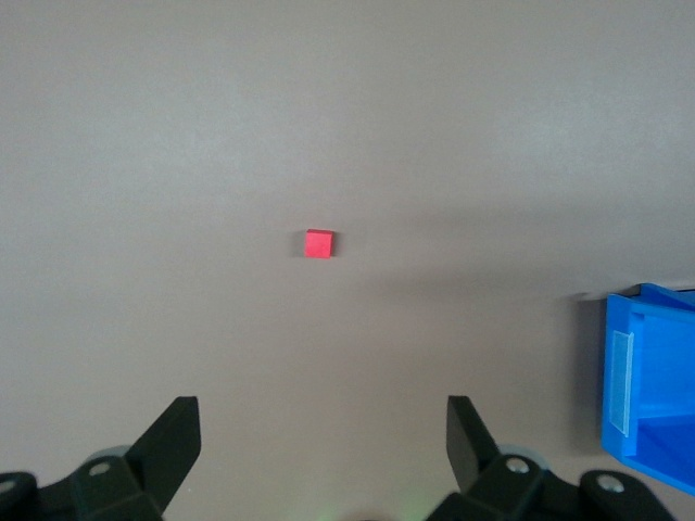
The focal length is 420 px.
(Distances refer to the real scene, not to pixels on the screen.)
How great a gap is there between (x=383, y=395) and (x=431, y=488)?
18.3 centimetres

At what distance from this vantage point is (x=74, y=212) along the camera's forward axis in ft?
1.974

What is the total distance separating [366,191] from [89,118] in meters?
0.397

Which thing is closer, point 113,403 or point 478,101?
point 478,101

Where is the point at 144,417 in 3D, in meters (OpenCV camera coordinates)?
(-0.325, 0.241, 0.660)

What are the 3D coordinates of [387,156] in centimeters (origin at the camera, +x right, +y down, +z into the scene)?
(5.0, -15.0, 58.3)

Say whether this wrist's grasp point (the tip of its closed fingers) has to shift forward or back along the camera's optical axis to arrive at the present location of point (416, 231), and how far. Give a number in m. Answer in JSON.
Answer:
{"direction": "forward", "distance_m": 0.437}

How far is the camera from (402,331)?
2.060 feet

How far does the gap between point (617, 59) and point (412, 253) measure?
0.374m

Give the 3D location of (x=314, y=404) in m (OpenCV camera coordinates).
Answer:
(-0.057, 0.216, 0.652)

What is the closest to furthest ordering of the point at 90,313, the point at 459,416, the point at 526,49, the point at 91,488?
the point at 91,488
the point at 459,416
the point at 526,49
the point at 90,313

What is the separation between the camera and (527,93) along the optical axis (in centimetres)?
56.4

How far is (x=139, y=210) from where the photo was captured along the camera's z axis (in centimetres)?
60.0

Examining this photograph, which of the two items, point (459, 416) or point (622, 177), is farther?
point (622, 177)

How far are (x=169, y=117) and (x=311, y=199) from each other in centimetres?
22.3

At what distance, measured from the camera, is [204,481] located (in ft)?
2.232

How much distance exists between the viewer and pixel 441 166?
1.915ft

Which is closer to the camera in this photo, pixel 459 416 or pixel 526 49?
pixel 459 416

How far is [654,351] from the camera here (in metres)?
0.631

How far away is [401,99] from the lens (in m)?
0.568

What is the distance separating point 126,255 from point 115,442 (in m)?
0.308

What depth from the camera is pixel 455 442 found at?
14.1 centimetres

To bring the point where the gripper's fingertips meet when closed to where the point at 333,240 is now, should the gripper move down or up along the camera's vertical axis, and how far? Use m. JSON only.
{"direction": "up", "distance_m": 0.098}

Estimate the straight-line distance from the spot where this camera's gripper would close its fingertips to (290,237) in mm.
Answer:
459

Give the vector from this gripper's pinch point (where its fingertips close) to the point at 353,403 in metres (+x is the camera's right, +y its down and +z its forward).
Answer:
(0.014, 0.151, 0.486)

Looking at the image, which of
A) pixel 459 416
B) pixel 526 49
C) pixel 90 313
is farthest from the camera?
pixel 90 313

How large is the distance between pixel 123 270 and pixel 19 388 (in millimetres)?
262
